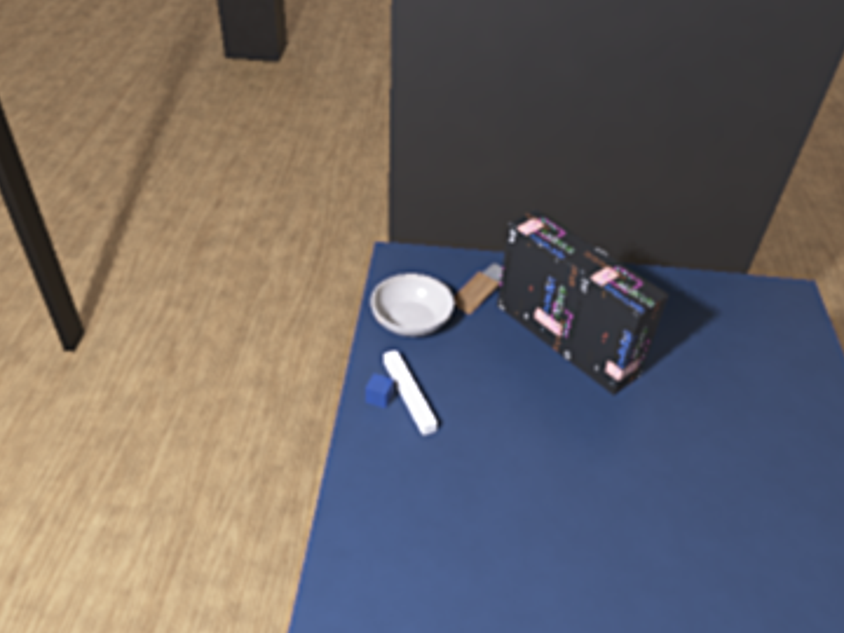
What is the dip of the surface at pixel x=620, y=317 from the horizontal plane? 89°
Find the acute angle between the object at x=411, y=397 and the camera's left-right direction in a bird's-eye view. 67°
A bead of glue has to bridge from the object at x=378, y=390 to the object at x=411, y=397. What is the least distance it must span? 11 millimeters
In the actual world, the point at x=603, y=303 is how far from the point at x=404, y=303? 352 millimeters
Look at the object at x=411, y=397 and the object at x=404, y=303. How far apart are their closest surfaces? 34 millimeters
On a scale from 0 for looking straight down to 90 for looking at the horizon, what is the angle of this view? 47°
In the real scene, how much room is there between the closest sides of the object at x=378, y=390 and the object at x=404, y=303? 97 millimeters
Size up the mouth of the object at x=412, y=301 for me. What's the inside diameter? 128 millimeters
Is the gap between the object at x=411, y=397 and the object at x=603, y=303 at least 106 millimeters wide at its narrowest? yes
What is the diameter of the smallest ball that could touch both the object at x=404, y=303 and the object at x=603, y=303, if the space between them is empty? 84 millimeters
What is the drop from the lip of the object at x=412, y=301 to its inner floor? 37 millimeters
